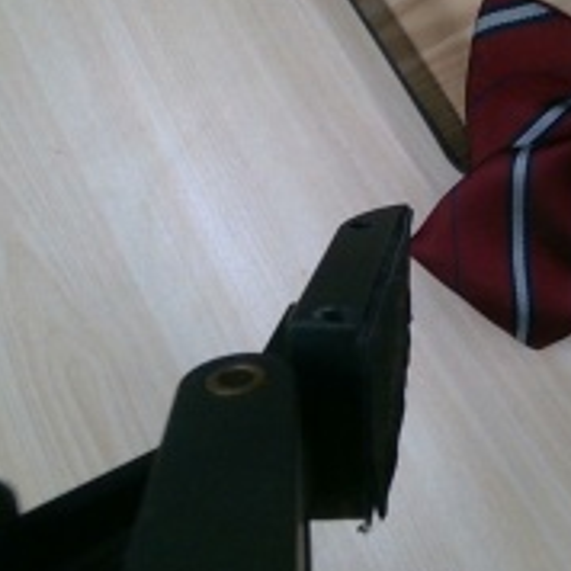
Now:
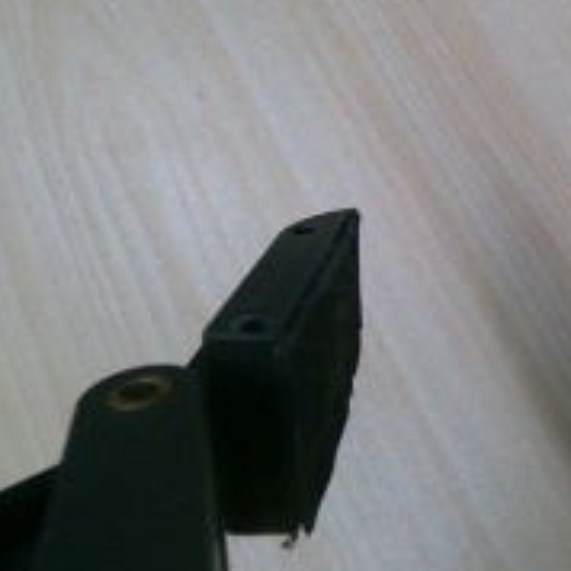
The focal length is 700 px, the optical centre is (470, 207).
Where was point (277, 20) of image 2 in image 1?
[187, 294]
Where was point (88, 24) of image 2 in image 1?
[49, 284]
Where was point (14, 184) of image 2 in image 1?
[0, 405]
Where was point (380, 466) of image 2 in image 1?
out of view
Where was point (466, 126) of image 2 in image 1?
hidden
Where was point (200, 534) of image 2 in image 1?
on the gripper
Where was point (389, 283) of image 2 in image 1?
hidden
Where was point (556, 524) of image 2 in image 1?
out of view
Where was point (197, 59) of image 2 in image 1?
[130, 319]
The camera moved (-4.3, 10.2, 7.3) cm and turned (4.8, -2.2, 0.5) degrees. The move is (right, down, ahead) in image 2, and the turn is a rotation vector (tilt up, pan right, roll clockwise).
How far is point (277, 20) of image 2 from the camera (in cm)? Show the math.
In image 1: (187, 294)
Lens distortion: small
Without the rotation = (187, 294) rotated by (-4.8, 2.2, -0.5) degrees = (215, 355)
Shift in y = 355 - 20 = 335 px
Pixels from centre = 355 - 207 = 148 px
Depth = (focal length · move down - pixels from centre · move ahead) / shift = (700 · 10.2 - 148 · 7.3) / 335 = (7140 - 1080.4) / 335 = 6059.6 / 335 = 18.1 cm
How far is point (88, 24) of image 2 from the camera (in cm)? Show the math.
In image 1: (49, 284)
Lens distortion: small
Without the rotation = (49, 284) rotated by (-4.8, 2.2, -0.5) degrees = (81, 345)
Shift in y = 345 - 24 = 321 px
Pixels from centre = 345 - 207 = 138 px
Depth = (focal length · move down - pixels from centre · move ahead) / shift = (700 · 10.2 - 138 · 7.3) / 321 = (7140 - 1007.4) / 321 = 6132.6 / 321 = 19.1 cm
